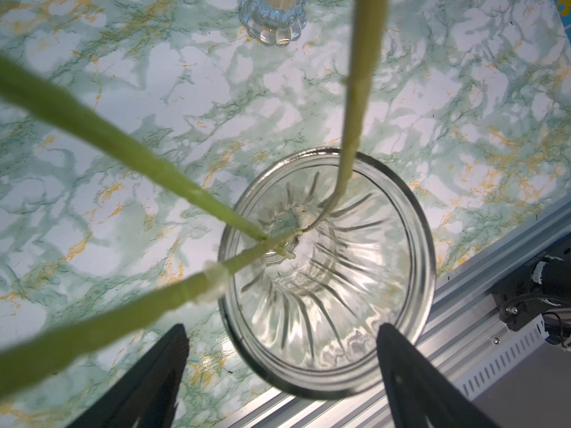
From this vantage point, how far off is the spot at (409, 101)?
Approx. 36.4 cm.
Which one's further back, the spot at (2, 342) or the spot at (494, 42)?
The spot at (494, 42).
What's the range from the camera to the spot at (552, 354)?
Approx. 41.3 cm.
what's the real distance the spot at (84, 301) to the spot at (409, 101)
Approx. 49.5 cm.
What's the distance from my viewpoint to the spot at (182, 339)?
Approx. 9.4 cm.
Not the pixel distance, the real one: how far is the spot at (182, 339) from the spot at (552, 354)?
Approx. 59.4 cm.
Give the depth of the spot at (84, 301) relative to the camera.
Approx. 26.5 cm.
